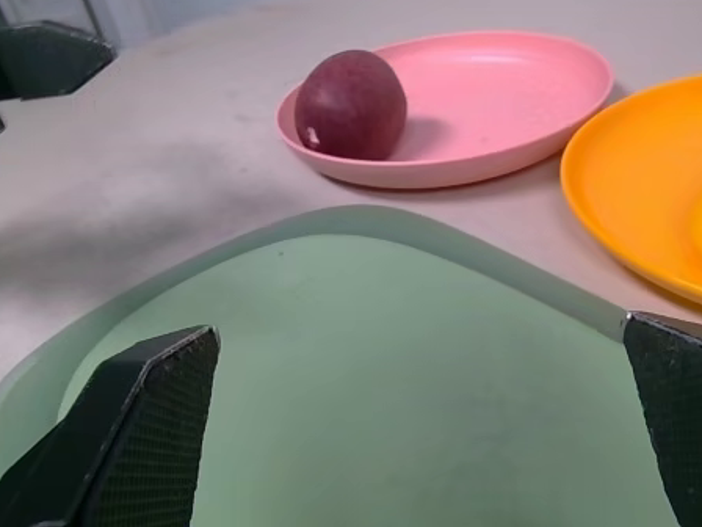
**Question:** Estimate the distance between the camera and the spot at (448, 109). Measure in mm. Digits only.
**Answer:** 394

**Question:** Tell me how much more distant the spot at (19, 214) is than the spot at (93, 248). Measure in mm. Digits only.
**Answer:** 63

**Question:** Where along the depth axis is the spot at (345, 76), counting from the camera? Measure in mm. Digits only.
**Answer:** 338

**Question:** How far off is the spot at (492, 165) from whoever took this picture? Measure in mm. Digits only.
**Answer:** 300

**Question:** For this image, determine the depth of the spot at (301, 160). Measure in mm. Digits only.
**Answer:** 383

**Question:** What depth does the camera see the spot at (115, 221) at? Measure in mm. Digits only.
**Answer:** 365

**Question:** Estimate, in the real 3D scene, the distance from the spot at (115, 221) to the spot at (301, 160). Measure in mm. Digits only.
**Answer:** 115

